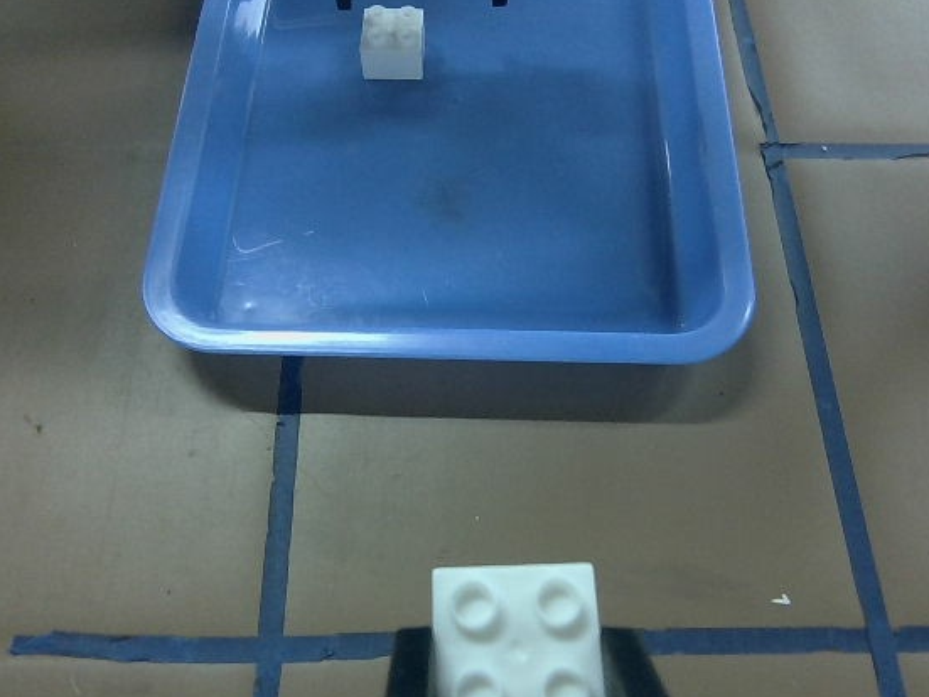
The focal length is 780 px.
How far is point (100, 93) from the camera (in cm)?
42.6
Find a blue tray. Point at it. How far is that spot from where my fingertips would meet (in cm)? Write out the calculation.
Where the fingertips would meet: pixel (516, 677), depth: about 16.0 cm
Blue tray: pixel (531, 201), depth: about 39.3 cm
Forward = object depth - fingertip depth = 39.3 - 16.0 = 23.3 cm
Right of the fingertips: about 2.5 cm
Down from the fingertips: about -15.4 cm
Distance = sqrt(forward^2 + right^2 + down^2) = sqrt(23.3^2 + 2.5^2 + (-15.4)^2) = 28.0 cm
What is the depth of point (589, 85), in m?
0.42
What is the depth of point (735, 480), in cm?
33.2
